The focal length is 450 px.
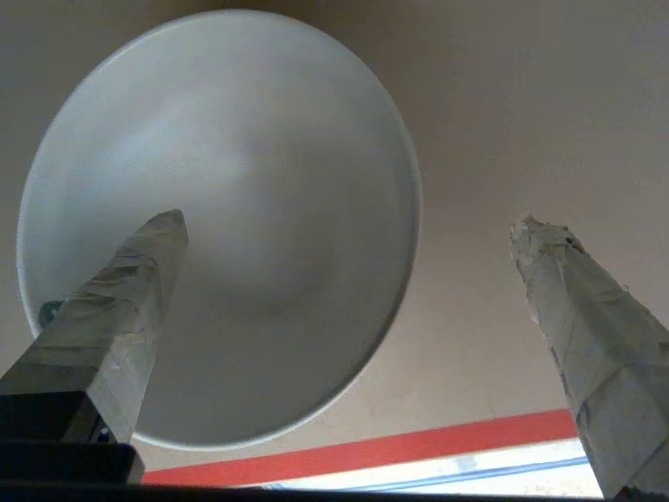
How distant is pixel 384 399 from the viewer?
6.30 inches

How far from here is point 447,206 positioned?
164 millimetres

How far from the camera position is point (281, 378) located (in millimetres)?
126

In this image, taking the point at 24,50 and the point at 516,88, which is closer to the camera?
the point at 516,88

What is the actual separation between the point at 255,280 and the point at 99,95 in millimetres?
76

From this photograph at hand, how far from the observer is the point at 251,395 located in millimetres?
122

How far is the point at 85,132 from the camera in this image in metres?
0.132

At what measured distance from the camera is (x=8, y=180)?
21.4 cm

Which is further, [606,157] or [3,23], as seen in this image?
[3,23]

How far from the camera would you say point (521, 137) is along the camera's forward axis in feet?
0.526

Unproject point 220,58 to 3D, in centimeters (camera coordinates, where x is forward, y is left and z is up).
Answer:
(14.0, 3.6, 6.0)

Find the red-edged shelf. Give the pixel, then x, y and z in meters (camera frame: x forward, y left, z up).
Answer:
(372, 449), at (0.157, -0.013, -0.070)

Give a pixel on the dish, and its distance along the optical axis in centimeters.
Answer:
(260, 175), 16.1 centimeters

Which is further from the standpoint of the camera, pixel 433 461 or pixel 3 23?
pixel 3 23

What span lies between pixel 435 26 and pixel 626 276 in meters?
0.112

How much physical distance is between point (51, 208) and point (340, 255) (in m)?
0.090

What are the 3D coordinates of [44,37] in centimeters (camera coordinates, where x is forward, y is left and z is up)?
(21.9, 14.6, 10.7)

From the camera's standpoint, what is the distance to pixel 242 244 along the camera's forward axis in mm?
163

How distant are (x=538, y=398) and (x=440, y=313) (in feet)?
0.134
